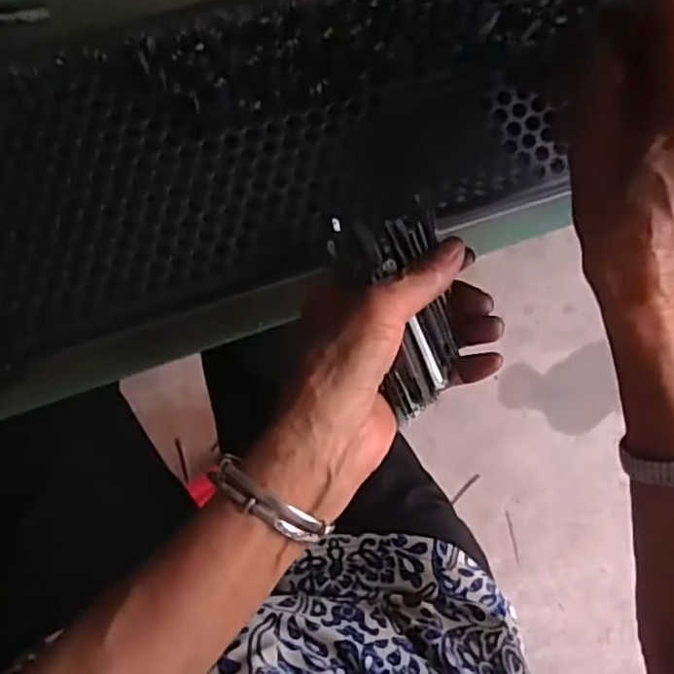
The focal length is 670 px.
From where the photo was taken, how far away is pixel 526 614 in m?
1.08

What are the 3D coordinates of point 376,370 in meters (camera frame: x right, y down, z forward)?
(0.018, 0.017, 0.303)

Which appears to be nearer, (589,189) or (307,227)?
(589,189)

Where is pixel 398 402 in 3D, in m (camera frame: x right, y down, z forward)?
(0.030, 0.034, 0.327)

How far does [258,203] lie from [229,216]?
0.02m

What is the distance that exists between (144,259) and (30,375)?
10.6 centimetres

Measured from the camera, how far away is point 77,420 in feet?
1.64

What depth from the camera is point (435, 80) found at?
38.4 centimetres

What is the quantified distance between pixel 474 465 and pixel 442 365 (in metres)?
0.76

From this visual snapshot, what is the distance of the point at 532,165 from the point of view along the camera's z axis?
0.40 metres

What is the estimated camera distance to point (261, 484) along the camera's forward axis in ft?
0.93

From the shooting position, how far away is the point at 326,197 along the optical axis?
37.7 cm

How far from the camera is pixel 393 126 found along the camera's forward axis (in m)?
0.38

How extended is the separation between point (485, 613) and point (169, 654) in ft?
0.83

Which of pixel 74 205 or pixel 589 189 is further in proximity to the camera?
pixel 74 205

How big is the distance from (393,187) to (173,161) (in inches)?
4.58

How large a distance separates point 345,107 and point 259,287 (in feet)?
0.35

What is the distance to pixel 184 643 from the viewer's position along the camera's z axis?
0.27 meters

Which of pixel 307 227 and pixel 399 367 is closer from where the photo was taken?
pixel 399 367

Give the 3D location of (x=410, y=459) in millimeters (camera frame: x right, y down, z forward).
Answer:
(58, 99, 521)

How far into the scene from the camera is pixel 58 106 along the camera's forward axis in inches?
14.06
